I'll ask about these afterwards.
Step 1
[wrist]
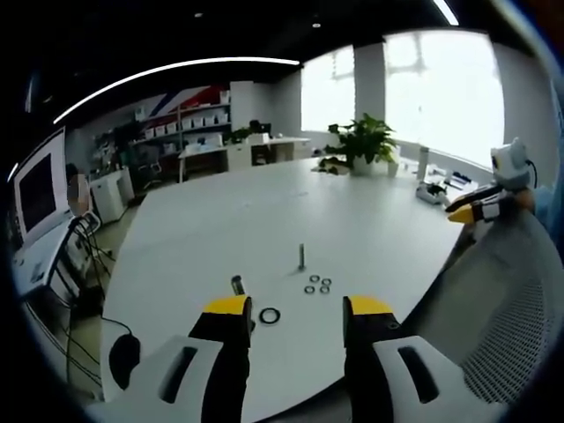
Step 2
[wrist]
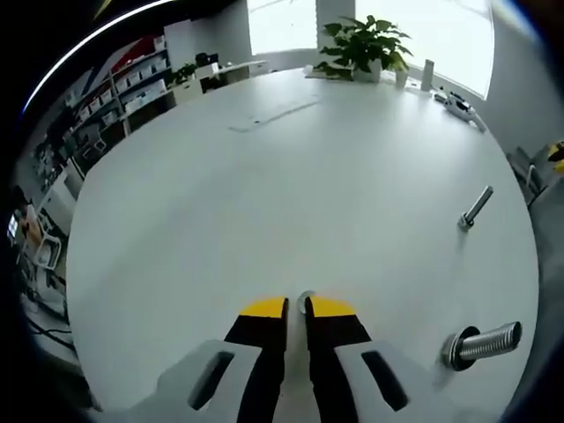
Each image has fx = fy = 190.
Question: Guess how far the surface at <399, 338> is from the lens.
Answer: Roughly 9.8 cm

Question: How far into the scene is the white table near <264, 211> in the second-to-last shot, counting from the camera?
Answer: Roughly 61.6 cm

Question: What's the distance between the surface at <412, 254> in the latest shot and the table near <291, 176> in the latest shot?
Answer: Roughly 15.3 cm

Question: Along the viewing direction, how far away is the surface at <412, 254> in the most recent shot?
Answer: Roughly 14.0 cm

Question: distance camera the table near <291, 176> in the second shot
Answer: Roughly 21.3 cm

